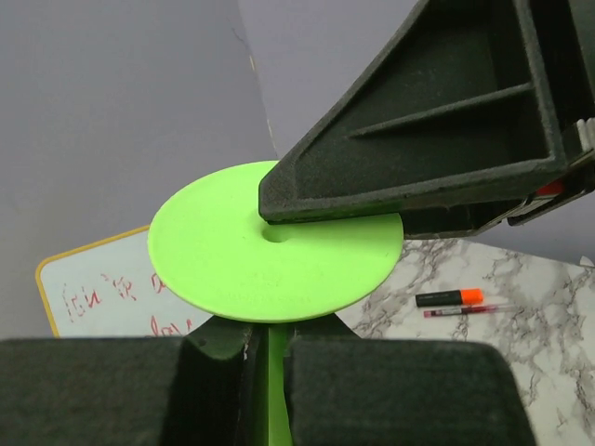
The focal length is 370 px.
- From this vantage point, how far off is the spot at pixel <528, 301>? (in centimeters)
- 58.6 cm
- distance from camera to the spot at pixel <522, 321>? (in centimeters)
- 56.0 cm
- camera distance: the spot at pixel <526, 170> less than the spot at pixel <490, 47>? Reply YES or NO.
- YES
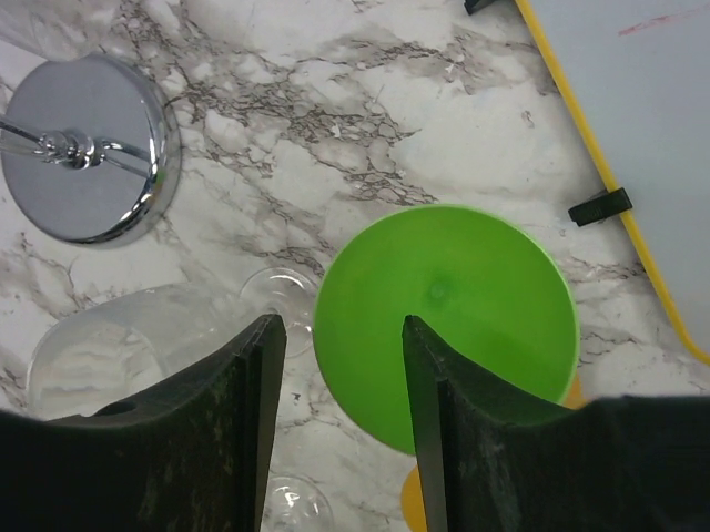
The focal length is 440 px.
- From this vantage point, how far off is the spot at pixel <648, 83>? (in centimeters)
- 21.7 cm
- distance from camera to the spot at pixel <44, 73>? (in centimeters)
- 31.8 cm
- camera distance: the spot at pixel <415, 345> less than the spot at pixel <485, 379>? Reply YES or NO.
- NO
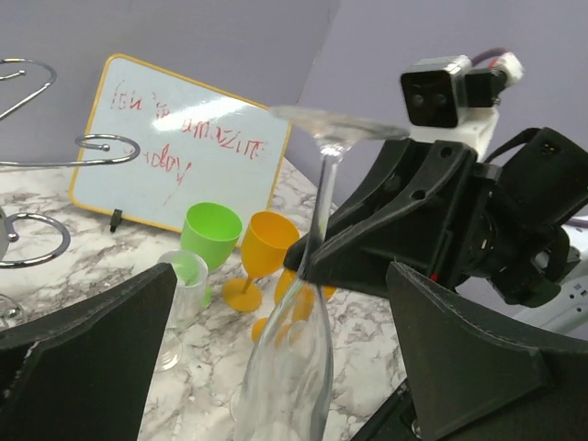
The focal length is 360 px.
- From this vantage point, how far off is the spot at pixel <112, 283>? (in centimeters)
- 56.4 cm
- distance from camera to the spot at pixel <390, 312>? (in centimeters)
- 77.9 cm
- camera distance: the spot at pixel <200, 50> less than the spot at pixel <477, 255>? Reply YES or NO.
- NO
